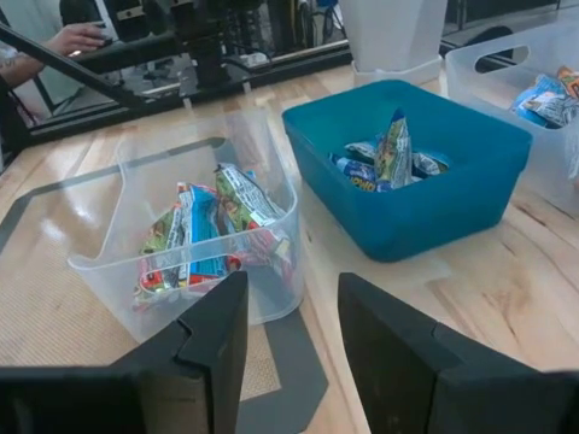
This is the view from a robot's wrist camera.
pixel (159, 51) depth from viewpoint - 105.1 centimetres
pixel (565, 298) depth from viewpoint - 24.7 centimetres
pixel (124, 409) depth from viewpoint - 3.5 centimetres
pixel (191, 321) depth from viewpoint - 7.3 centimetres
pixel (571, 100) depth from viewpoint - 33.4 centimetres
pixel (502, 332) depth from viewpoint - 23.5 centimetres
